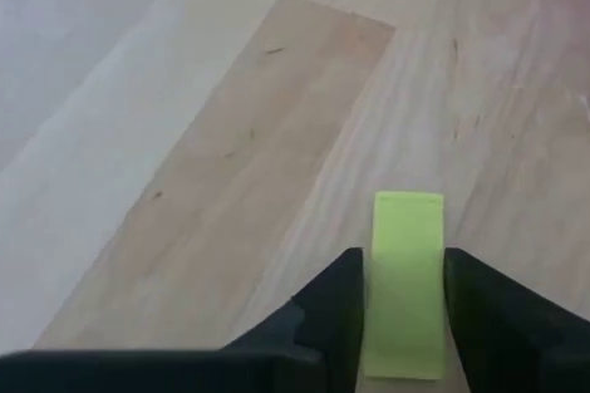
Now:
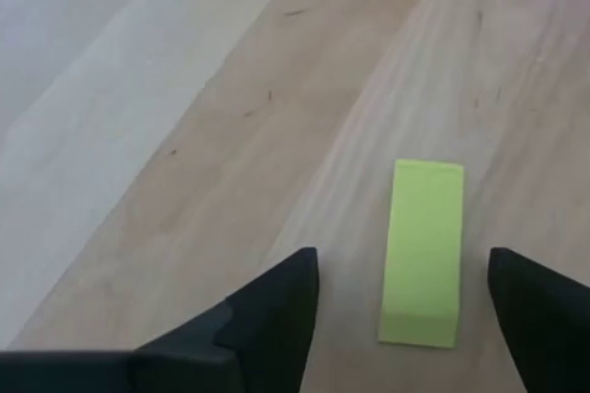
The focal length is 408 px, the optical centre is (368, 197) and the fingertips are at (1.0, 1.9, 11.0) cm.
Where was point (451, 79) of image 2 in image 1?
[429, 110]
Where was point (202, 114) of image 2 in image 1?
[185, 157]
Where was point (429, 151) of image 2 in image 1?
[411, 183]
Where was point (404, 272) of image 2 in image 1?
[386, 306]
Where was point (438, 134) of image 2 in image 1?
[419, 166]
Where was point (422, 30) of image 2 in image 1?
[399, 62]
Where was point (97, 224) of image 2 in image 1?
[81, 273]
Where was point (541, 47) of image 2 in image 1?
[517, 73]
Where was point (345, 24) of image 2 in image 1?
[324, 60]
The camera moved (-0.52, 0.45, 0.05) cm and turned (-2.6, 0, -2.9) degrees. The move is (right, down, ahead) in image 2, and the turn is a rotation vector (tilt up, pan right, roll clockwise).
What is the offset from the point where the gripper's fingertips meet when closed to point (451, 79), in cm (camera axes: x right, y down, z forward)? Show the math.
Same point in image 1: (429, 110)
Lens distortion: small
Corrected for the turn = (429, 110) rotated by (2.6, 0, 2.9) degrees = (434, 94)
Disparity in x = 434 − 451 = -17 px
Pixels from centre = 434 − 368 = 66 px
Depth = (focal length × move right − pixels from centre × move ahead) / disparity = (408 × (-0.52) − 66 × 0.05) / (-17) = (-212.16 − 3.3) / (-17) = -215.46 / (-17) = 12.7 cm
Right of the camera = (x − centre x) × depth / focal length = (451 − 368) × 12.7 / 408 = 2.6 cm
Down from the camera = (y − centre y) × depth / focal length = (79 − 197) × 12.7 / 408 = -3.7 cm
Offset = (right, down, depth) − fingertips = (2.6, -3.7, 12.7) − (1.0, 1.9, 11.0) = (1.6, -5.6, 1.7) cm
Between the fingers? no
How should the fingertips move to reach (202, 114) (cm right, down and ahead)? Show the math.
Same point in image 1: (185, 157)
Lens distortion: small
Corrected for the turn = (185, 157) rotated by (2.6, 0, 2.9) degrees = (187, 129)
Disparity in x = 187 − 202 = -15 px
Pixels from centre = 187 − 368 = -181 px
Depth = (focal length × move right − pixels from centre × move ahead) / disparity = (408 × (-0.52) − (-181) × 0.05) / (-15) = (-212.16 − (-9.05)) / (-15) = -203.11 / (-15) = 13.5 cm
Right of the camera = (x − centre x) × depth / focal length = (202 − 368) × 13.5 / 408 = -5.5 cm
Down from the camera = (y − centre y) × depth / focal length = (114 − 197) × 13.5 / 408 = -2.7 cm
Offset = (right, down, depth) − fingertips = (-5.5, -2.7, 13.5) − (1.0, 1.9, 11.0) = (-6.5, -4.6, 2.5) cm
Between the fingers? no
